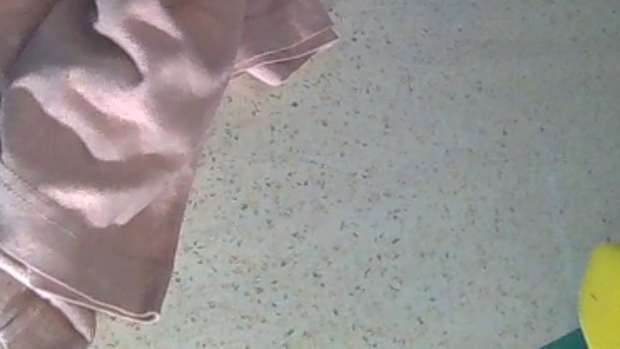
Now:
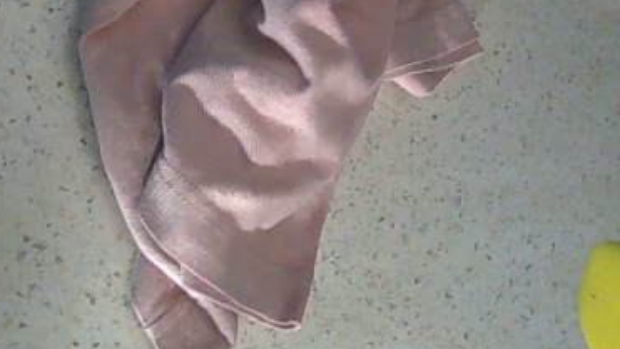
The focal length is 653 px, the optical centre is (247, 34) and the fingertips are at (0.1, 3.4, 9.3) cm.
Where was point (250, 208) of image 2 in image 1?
[97, 205]
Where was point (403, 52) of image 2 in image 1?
[255, 44]
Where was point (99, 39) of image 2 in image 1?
out of view
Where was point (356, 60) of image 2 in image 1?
[194, 53]
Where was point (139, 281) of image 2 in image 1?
out of view
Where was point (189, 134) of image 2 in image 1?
[28, 135]
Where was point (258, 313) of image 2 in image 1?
[115, 307]
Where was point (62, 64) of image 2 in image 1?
out of view
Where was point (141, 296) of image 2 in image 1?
out of view
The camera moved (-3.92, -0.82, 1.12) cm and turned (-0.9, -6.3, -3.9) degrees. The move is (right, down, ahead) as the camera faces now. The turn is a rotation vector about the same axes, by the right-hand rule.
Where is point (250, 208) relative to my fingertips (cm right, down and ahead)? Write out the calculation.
In image 1: (97, 205)
Lens distortion: small
Without the rotation = (97, 205) rotated by (0.9, 6.3, 3.9) degrees = (161, 183)
Disparity in x = 161 - 250 = -89 px
Pixels from centre = 161 - 247 = -86 px
Depth = (focal length * move right - pixels from centre * move ahead) / disparity = (653 * (-3.92) - (-86) * 1.12) / (-89) = (-2559.76 - (-96.32)) / (-89) = -2463.44 / (-89) = 27.7 cm
Right of the camera = (x - centre x) * depth / focal length = (250 - 247) * 27.7 / 653 = 0.1 cm
Down from the camera = (y - centre y) * depth / focal length = (208 - 34) * 27.7 / 653 = 7.4 cm
From the fingertips = (right, down, depth) - fingertips = (0.1, 7.4, 27.7) - (0.1, 3.4, 9.3) = (0.0, 4.0, 18.4) cm
Between the fingers? no
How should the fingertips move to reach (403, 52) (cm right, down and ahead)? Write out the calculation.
In image 1: (255, 44)
Lens distortion: small
Without the rotation = (255, 44) rotated by (0.9, 6.3, 3.9) degrees = (327, 37)
Disparity in x = 327 - 403 = -76 px
Pixels from centre = 327 - 247 = 80 px
Depth = (focal length * move right - pixels from centre * move ahead) / disparity = (653 * (-3.92) - 80 * 1.12) / (-76) = (-2559.76 - 89.6) / (-76) = -2649.36 / (-76) = 34.9 cm
Right of the camera = (x - centre x) * depth / focal length = (403 - 247) * 34.9 / 653 = 8.3 cm
Down from the camera = (y - centre y) * depth / focal length = (52 - 34) * 34.9 / 653 = 1.0 cm
From the fingertips = (right, down, depth) - fingertips = (8.3, 1.0, 34.9) - (0.1, 3.4, 9.3) = (8.2, -2.4, 25.6) cm
Between the fingers? no
